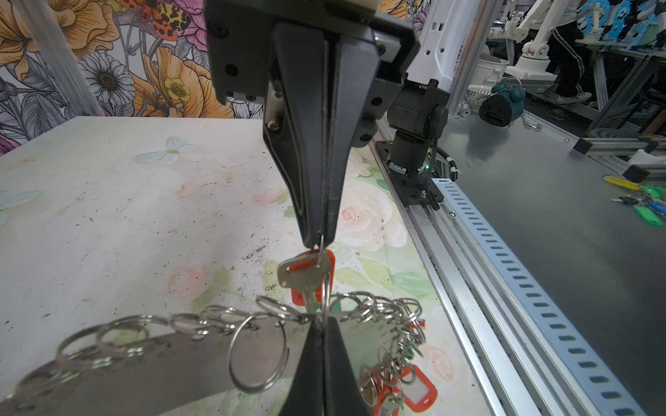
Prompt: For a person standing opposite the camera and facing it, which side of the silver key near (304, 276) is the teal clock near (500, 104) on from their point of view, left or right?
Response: left

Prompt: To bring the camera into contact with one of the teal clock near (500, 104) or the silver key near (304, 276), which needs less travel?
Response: the silver key

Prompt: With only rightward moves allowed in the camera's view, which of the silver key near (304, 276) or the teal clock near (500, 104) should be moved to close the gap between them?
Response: the silver key

